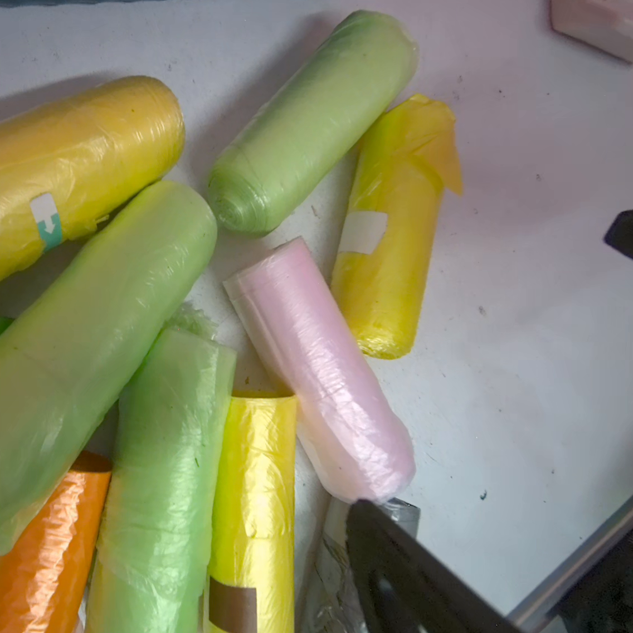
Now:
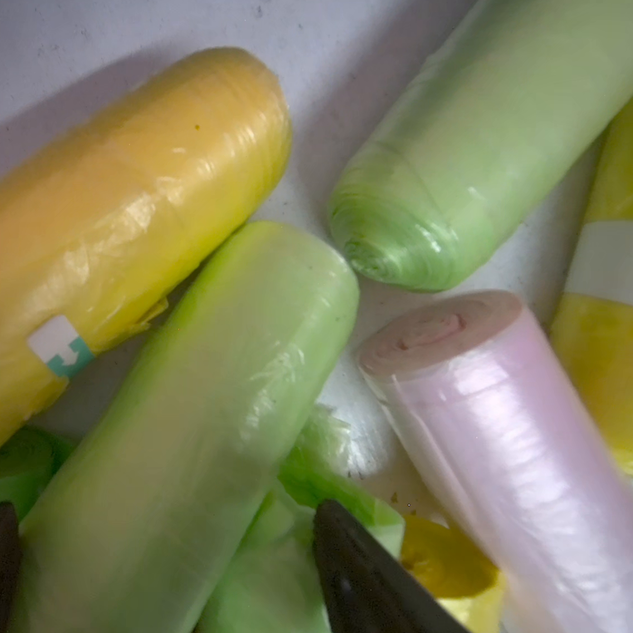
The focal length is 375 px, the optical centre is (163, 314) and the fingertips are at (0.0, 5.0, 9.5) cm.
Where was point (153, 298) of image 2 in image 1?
[101, 208]
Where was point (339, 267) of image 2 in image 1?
[208, 207]
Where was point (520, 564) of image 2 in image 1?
[303, 385]
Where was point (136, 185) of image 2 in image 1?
[98, 131]
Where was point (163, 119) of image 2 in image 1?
[113, 102]
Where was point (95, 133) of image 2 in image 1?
[74, 102]
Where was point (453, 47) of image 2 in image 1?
[273, 101]
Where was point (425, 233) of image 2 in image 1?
[255, 195]
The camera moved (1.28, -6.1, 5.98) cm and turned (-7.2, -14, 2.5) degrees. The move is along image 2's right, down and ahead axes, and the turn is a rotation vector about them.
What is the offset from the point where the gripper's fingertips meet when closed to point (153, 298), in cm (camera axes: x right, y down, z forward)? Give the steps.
Same point in image 1: (101, 208)
Lens distortion: small
With the camera's turn undone = (101, 208) rotated by (7.2, 14, -2.5) degrees = (187, 157)
Shift in y = 157 - 298 = -141 px
Pixels from centre = 157 - 314 = -157 px
Depth = (focal length · move down - pixels from centre · move ahead) / shift = (375 · (-6.1) - (-157) · 5.98) / (-141) = (-2287.5 - (-938.86)) / (-141) = -1348.64 / (-141) = 9.6 cm
Right of the camera = (x - centre x) · depth / focal length = (153 - 163) · 9.6 / 375 = -0.3 cm
Down from the camera = (y - centre y) · depth / focal length = (298 - 314) · 9.6 / 375 = -0.4 cm
From the fingertips = (right, down, depth) - fingertips = (-0.3, -0.4, 9.6) - (0.0, 5.0, 9.5) = (-0.3, -5.4, 0.1) cm
Between the fingers? no
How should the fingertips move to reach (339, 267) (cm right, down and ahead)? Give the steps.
Same point in image 1: (208, 207)
Lens distortion: small, but non-square pixels can throw off triangulation
Depth ≈ 10.6 cm
Right of the camera = (x - centre x) · depth / focal length = (339 - 163) · 10.6 / 375 = 5.0 cm
Down from the camera = (y - centre y) · depth / focal length = (267 - 314) · 10.6 / 375 = -1.3 cm
From the fingertips = (right, down, depth) - fingertips = (5.0, -1.3, 10.6) - (0.0, 5.0, 9.5) = (5.0, -6.3, 1.1) cm
Between the fingers? no
